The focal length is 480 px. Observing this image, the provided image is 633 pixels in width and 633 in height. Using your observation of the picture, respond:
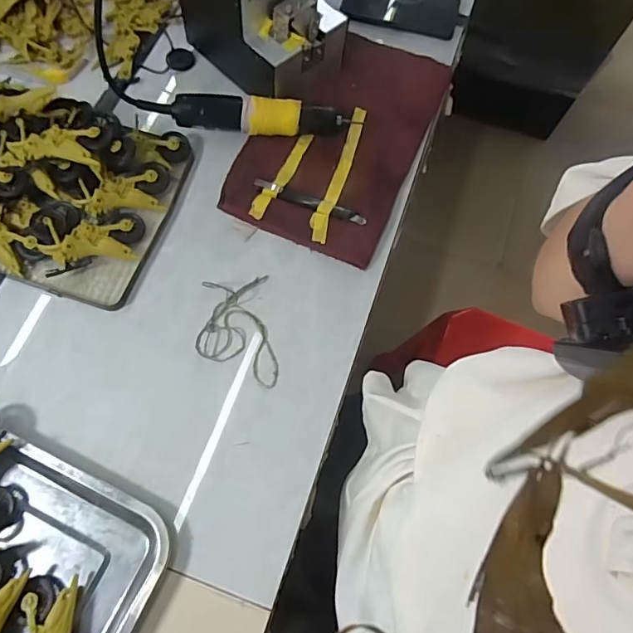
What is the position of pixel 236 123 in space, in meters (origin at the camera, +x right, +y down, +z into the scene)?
(-0.100, -0.236, 0.593)

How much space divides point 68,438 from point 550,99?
1.648m

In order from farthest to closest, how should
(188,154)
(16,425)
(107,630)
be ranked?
1. (188,154)
2. (16,425)
3. (107,630)

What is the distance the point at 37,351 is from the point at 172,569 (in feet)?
0.880

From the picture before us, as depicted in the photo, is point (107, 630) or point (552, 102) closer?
point (107, 630)

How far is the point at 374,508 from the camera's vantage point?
0.411 m

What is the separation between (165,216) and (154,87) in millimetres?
217

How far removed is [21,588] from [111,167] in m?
0.433

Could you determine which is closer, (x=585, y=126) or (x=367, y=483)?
(x=367, y=483)

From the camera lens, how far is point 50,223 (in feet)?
1.684

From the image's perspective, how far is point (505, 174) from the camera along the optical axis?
1.601 metres

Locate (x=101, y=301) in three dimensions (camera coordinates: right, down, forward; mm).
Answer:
(-241, -16, 524)

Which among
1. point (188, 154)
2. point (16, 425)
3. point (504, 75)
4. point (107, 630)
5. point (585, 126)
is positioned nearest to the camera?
point (107, 630)

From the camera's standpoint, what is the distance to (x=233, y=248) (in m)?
0.566

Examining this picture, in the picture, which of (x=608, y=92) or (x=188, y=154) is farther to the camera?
(x=608, y=92)

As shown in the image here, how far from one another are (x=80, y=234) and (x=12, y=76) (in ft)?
0.889

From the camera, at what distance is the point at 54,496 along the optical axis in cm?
43.7

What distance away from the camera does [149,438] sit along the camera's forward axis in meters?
0.481

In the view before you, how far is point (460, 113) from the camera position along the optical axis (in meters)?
1.619

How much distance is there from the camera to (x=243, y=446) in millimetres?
474

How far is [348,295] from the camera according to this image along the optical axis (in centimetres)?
55.4

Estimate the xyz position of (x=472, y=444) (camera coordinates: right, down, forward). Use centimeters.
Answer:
(9.7, 8.1, 30.6)

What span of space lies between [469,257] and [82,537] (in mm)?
1333
